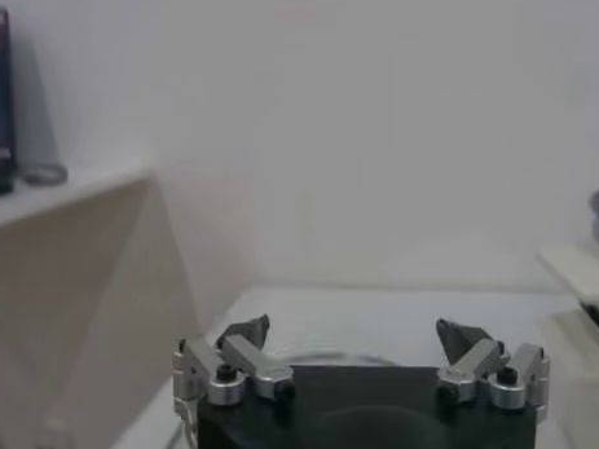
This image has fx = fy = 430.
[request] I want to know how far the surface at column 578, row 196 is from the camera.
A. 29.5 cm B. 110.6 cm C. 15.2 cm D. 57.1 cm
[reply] D
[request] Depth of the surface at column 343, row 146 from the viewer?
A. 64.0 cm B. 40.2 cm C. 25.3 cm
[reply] A
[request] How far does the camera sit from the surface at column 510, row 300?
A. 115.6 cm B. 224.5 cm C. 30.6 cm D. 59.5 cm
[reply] D
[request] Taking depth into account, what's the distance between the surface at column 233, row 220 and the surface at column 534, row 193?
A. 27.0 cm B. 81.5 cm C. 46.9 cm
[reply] C
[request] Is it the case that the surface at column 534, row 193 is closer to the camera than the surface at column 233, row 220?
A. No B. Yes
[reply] B
